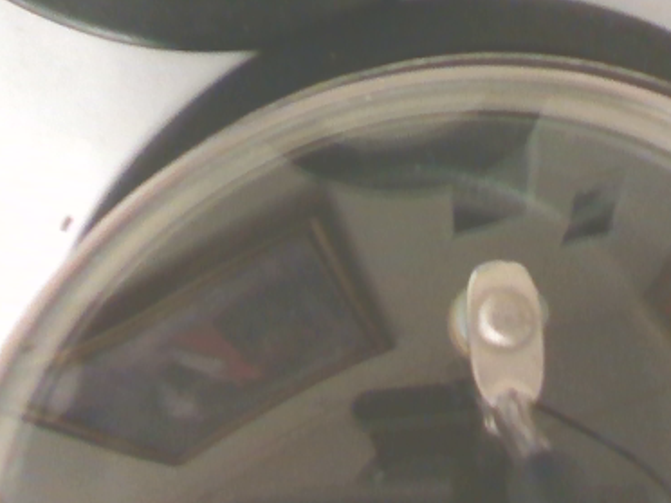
Is the surface at (152, 152) more distant from the camera than 8.6 in? Yes
Report the point-to-point distance between the surface at (354, 4) and the surface at (505, 47). Answer in inches. Reply in plain English. The surface at (505, 47) lies at a distance from the surface at (354, 4) of about 1.6 in.
Say how far the surface at (152, 152) is from the surface at (545, 42). Answer in inches. Reply in plain English. The direct distance between the surface at (152, 152) and the surface at (545, 42) works out to 4.2 in.
Tell me how far it is between the surface at (365, 54) and the surface at (73, 182). Answer in inches. Reply in plain English. The distance separating the surface at (365, 54) and the surface at (73, 182) is roughly 3.2 in.
distance camera the surface at (73, 182)
Answer in inches. Reply in plain English. Along the camera's viewing axis, the surface at (73, 182) is 10.8 in out.
